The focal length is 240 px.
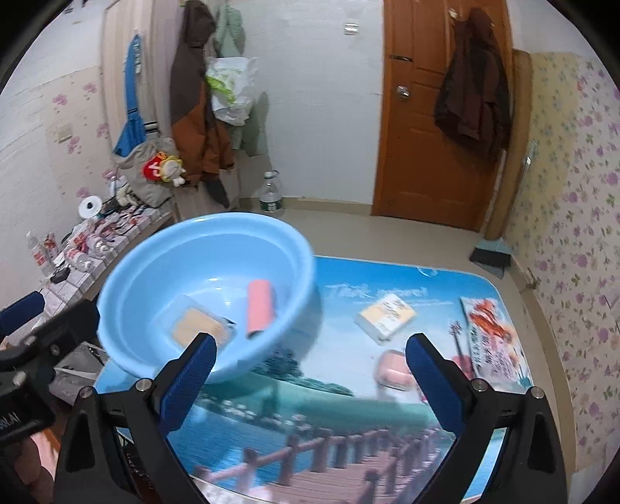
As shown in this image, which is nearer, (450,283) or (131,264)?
(131,264)

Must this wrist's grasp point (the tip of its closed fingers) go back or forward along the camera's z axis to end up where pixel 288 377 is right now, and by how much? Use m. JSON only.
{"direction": "forward", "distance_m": 0.105}

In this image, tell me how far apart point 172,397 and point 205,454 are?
0.175 meters

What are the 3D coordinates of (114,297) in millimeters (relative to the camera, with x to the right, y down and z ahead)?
(-228, 37, 205)

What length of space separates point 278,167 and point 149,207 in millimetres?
932

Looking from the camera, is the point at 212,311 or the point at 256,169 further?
the point at 256,169

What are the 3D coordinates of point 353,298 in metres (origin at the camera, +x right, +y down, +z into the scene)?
(0.060, 0.045, 0.326)

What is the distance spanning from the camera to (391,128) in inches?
48.00

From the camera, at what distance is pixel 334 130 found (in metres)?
1.310

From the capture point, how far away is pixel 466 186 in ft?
4.320

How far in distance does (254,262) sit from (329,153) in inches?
52.24

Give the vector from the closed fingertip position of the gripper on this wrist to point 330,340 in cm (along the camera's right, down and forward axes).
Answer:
(2.2, 5.3, 14.3)

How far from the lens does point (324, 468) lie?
0.155 m

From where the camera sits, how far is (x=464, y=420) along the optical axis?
2.04 inches

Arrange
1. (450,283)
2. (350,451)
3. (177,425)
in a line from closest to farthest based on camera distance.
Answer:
1. (177,425)
2. (350,451)
3. (450,283)

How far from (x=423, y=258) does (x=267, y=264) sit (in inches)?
46.72

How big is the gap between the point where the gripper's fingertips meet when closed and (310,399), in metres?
0.130

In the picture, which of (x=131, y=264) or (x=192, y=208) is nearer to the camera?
(x=131, y=264)

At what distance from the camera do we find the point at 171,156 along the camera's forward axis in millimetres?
789

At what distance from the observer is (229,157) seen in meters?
1.070

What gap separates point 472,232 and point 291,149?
145.9 centimetres

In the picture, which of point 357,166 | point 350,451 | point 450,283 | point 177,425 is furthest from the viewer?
point 357,166

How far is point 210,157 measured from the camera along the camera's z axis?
943mm

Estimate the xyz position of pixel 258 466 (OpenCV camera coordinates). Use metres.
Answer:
(-0.048, 0.183, 0.155)

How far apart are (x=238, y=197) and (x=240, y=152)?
354 mm

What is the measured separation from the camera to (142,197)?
0.833 metres

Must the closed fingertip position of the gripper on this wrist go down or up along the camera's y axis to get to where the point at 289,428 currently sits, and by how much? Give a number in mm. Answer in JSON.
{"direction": "down", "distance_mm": 119}
